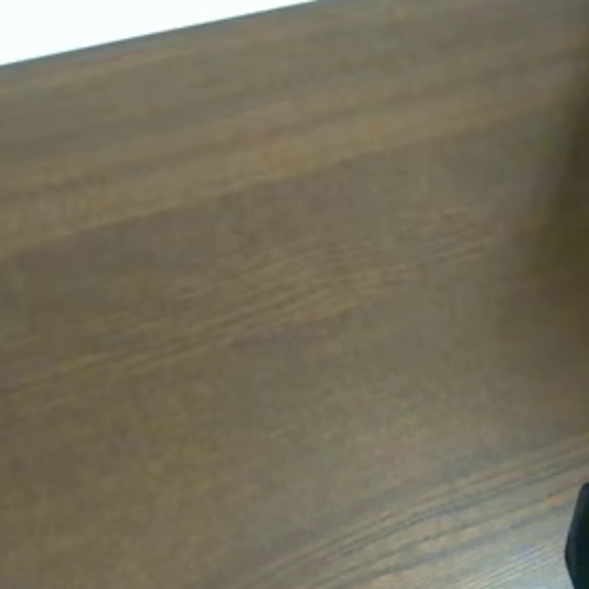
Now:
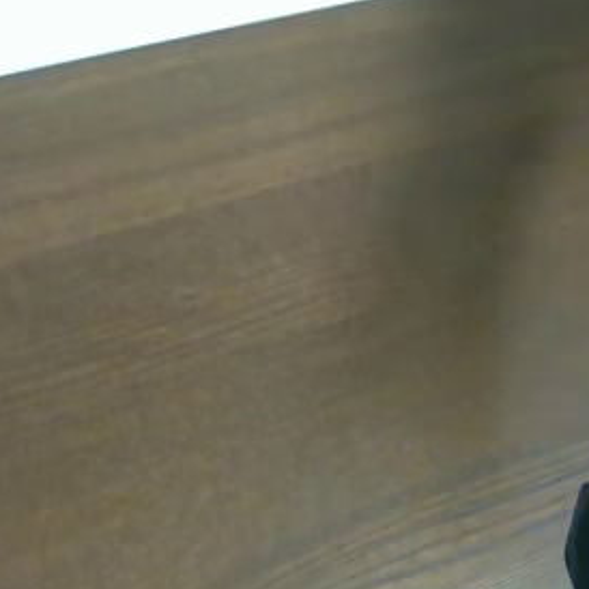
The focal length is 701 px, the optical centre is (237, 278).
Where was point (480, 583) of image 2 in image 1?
[478, 576]
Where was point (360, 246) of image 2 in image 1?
[359, 238]
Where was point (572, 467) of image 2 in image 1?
[574, 459]
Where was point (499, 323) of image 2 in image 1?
[499, 316]
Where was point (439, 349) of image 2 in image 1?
[439, 342]
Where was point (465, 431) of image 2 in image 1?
[464, 423]
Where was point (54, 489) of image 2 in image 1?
[53, 480]
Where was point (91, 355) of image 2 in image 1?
[90, 347]
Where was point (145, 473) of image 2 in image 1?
[143, 466]
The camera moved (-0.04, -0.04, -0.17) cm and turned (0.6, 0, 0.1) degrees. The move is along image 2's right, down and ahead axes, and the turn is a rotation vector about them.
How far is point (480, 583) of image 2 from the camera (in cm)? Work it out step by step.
Match in image 1: (478, 576)
Lens distortion: small
Without the rotation = (478, 576) rotated by (-0.6, 0, -0.1) degrees = (480, 584)
Disparity in y = 584 − 583 = 1 px, too small to triangulate
Depth ≈ 41.4 cm
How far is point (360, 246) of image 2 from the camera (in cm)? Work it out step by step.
Match in image 1: (359, 238)
Lens distortion: small
Without the rotation = (359, 238) rotated by (-0.6, 0, -0.1) degrees = (359, 245)
Disparity in x = 359 − 360 = -1 px, too small to triangulate
Depth ≈ 49.7 cm
